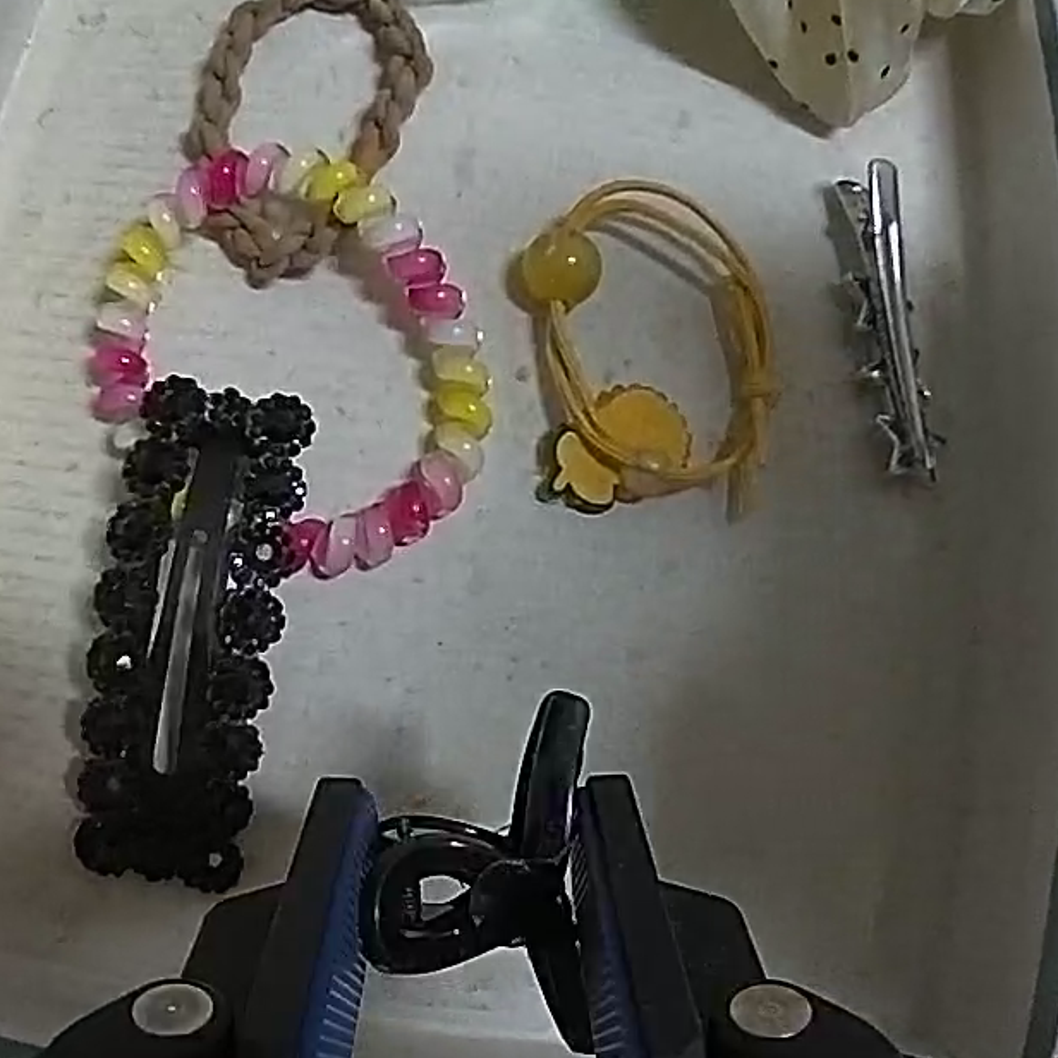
direction to move the black beaded clip to reach the white tray at [840, 693], left or right: right
In image terms, the vertical direction the black beaded clip must move to reach the white tray at [840, 693] is down.
